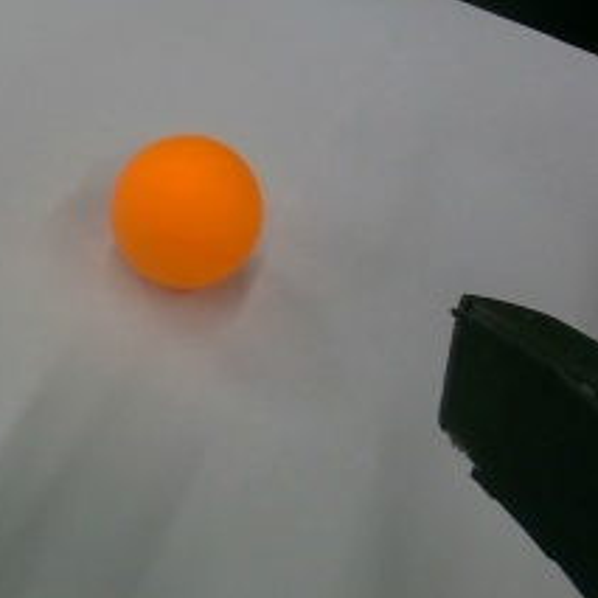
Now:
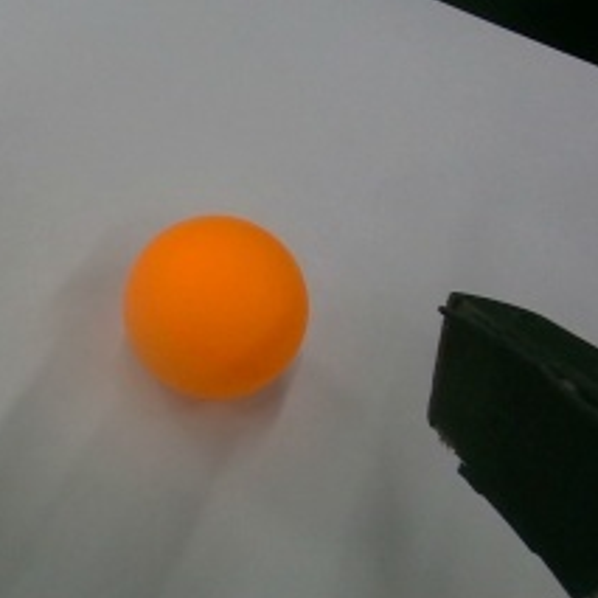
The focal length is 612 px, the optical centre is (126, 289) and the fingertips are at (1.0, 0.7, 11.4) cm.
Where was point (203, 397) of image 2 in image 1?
[181, 287]
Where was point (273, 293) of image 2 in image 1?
[233, 192]
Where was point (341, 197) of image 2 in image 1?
[301, 138]
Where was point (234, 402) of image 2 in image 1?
[207, 298]
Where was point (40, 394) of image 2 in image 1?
[36, 308]
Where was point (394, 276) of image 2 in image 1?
[346, 201]
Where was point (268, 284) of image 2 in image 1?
[228, 185]
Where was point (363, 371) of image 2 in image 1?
[318, 275]
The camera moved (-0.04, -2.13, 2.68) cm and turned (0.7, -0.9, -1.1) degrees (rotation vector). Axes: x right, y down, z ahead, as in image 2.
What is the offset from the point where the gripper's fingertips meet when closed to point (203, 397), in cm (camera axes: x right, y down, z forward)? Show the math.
Same point in image 1: (181, 287)
Lens distortion: small
With the camera's turn undone = (181, 287) rotated by (-0.7, 0.9, 1.1) degrees = (191, 296)
Shift in y = 296 - 397 = -101 px
Pixels from centre = 296 - 289 = 7 px
Depth = (focal length * move down - pixels from centre * move ahead) / shift = (612 * (-2.13) - 7 * 2.68) / (-101) = (-1303.56 - 18.76) / (-101) = -1322.32 / (-101) = 13.1 cm
Right of the camera = (x - centre x) * depth / focal length = (203 - 126) * 13.1 / 612 = 1.6 cm
Down from the camera = (y - centre y) * depth / focal length = (397 - 289) * 13.1 / 612 = 2.3 cm
Offset = (right, down, depth) - fingertips = (1.6, 2.3, 13.1) - (1.0, 0.7, 11.4) = (0.6, 1.6, 1.7) cm
Between the fingers? no
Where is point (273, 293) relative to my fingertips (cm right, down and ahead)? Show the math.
Same point in image 1: (233, 192)
Lens distortion: small
With the camera's turn undone = (233, 192) rotated by (-0.7, 0.9, 1.1) degrees = (245, 202)
Shift in y = 202 - 293 = -91 px
Pixels from centre = 202 - 289 = -87 px
Depth = (focal length * move down - pixels from centre * move ahead) / shift = (612 * (-2.13) - (-87) * 2.68) / (-91) = (-1303.56 - (-233.16)) / (-91) = -1070.4 / (-91) = 11.8 cm
Right of the camera = (x - centre x) * depth / focal length = (273 - 126) * 11.8 / 612 = 2.8 cm
Down from the camera = (y - centre y) * depth / focal length = (293 - 289) * 11.8 / 612 = 0.1 cm
Offset = (right, down, depth) - fingertips = (2.8, 0.1, 11.8) - (1.0, 0.7, 11.4) = (1.8, -0.6, 0.4) cm
Between the fingers? maybe
